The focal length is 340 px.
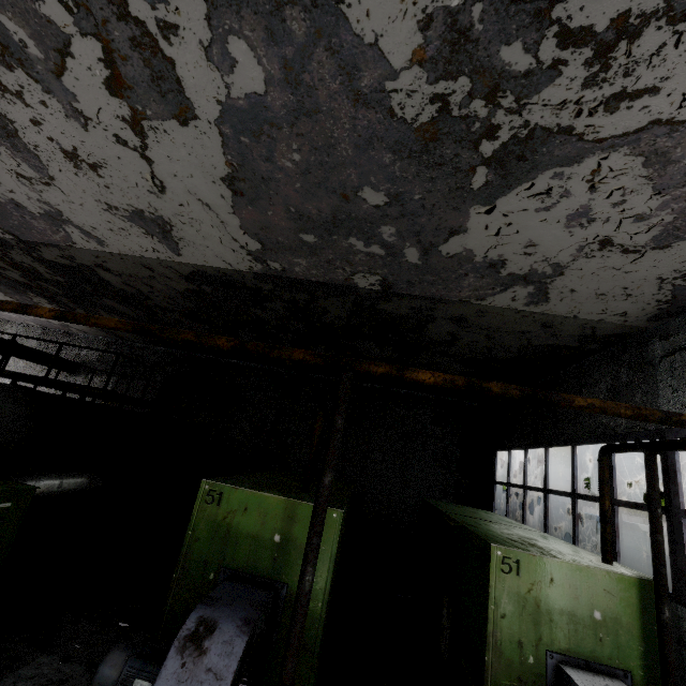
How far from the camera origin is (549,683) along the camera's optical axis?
12.7 ft

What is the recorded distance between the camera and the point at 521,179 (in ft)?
12.5

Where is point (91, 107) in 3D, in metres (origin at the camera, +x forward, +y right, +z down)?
(4.00, -2.93, -2.74)

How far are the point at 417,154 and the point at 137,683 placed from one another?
613 centimetres

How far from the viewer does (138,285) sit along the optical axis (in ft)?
30.3

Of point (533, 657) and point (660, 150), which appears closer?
point (660, 150)

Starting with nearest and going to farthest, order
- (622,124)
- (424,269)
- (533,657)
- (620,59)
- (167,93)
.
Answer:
(620,59) → (622,124) → (167,93) → (533,657) → (424,269)

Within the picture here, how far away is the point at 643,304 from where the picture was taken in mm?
5594

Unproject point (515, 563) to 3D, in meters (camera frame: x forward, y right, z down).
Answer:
(4.27, 2.14, 2.74)

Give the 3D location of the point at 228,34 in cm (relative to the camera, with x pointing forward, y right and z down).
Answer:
(299, -99, -268)

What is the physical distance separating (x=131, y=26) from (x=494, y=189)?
3918 millimetres

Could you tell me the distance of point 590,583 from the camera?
4148mm

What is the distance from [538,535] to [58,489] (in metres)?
8.56

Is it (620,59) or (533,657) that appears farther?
(533,657)

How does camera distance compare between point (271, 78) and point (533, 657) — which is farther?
point (533, 657)

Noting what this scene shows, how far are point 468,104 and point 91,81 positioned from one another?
3.94 metres

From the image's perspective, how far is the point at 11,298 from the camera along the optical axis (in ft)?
43.4

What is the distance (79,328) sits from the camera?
16094 millimetres

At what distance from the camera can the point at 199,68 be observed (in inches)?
130

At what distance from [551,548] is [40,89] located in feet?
29.0

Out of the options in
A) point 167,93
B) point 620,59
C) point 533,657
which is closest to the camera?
point 620,59

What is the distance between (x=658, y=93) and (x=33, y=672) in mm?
9830

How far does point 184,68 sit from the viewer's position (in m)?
3.34
